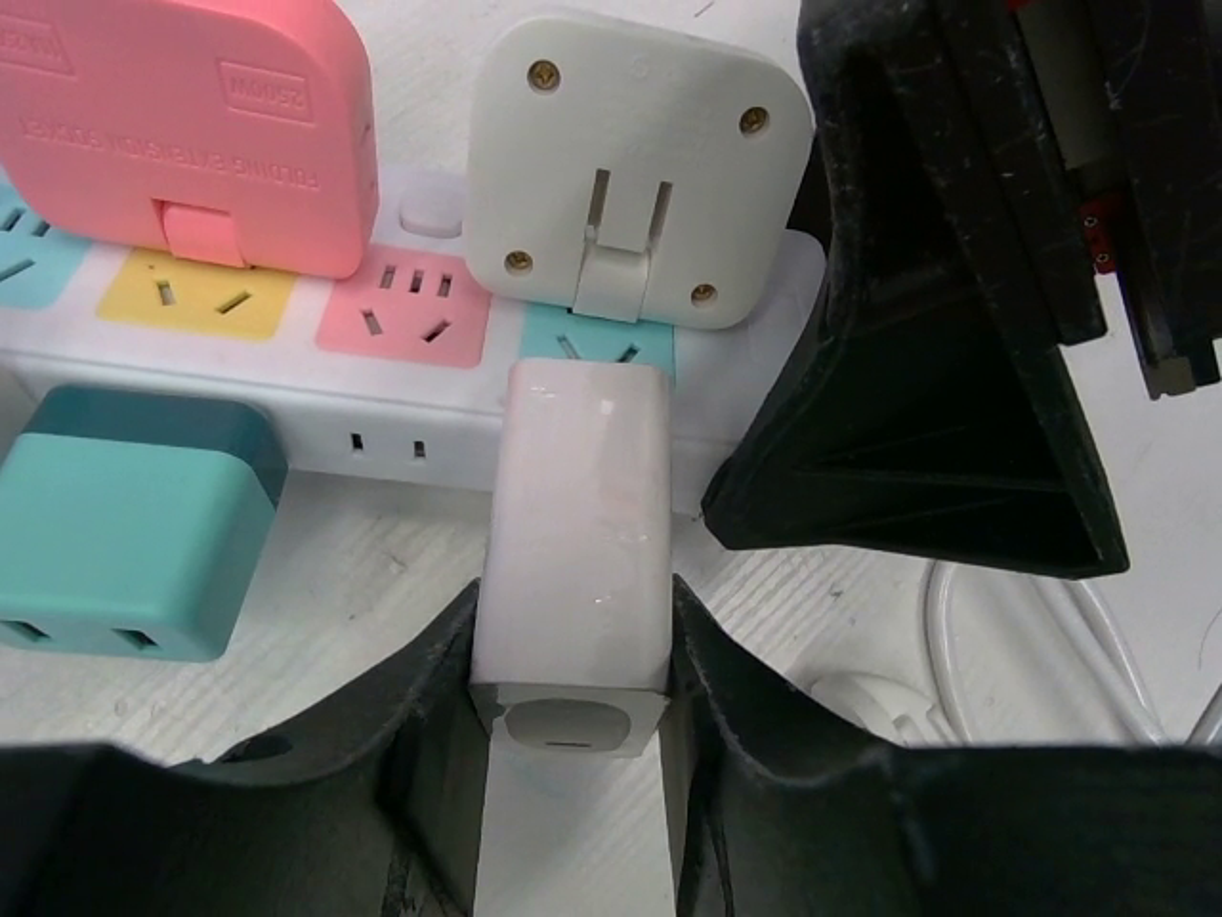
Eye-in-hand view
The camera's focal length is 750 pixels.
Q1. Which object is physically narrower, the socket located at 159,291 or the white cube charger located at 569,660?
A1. the socket

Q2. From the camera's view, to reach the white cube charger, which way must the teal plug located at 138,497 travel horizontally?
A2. right

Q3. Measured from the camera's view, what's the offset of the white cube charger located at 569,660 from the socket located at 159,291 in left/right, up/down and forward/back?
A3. 8.4 cm to the right, 6.4 cm down, 3.4 cm back

